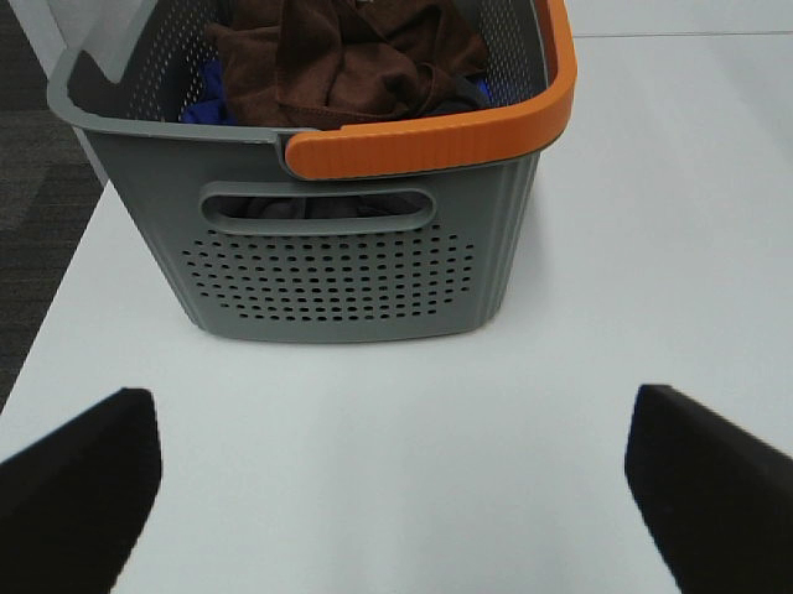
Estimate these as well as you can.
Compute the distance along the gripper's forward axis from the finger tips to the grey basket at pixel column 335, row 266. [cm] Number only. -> 23.3
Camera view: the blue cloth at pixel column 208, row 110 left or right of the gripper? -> left
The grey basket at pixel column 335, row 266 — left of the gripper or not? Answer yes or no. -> yes
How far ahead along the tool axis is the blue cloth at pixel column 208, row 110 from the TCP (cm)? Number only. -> 37.0
